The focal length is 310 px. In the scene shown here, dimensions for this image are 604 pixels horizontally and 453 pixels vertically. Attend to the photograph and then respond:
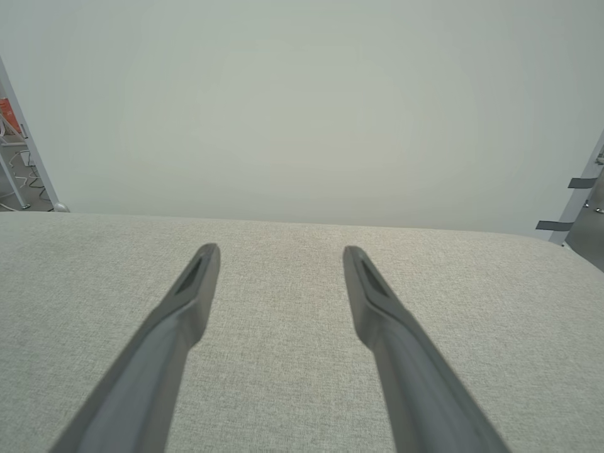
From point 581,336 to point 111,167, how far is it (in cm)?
84.5

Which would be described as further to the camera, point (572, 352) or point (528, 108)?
point (528, 108)

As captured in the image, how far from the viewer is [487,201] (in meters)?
0.630

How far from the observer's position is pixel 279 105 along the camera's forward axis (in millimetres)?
569

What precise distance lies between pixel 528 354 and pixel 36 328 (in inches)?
17.91

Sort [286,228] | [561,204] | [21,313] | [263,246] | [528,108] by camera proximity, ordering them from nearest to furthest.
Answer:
[21,313] < [263,246] < [286,228] < [528,108] < [561,204]

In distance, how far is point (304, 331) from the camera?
287mm

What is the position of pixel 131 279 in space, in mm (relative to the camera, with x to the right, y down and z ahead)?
(-195, 60, 334)

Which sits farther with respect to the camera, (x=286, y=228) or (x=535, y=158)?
(x=535, y=158)

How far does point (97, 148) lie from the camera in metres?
0.663

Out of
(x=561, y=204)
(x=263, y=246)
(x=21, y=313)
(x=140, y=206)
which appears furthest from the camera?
(x=140, y=206)

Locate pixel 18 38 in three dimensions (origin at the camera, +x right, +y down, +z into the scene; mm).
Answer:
(-578, -386, 549)

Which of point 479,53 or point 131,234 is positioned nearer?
point 131,234

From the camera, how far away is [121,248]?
38.9 cm

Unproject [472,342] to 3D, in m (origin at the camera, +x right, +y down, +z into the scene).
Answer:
(0.152, 0.104, 0.290)

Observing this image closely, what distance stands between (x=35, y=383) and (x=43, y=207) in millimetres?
1456

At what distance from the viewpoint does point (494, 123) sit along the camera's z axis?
554 millimetres

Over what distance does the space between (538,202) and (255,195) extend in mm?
557

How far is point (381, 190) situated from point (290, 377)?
0.469m

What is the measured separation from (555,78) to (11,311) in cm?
80.2

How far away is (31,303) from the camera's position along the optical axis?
0.964 feet

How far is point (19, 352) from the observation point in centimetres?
24.6

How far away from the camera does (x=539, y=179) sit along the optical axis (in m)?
0.599
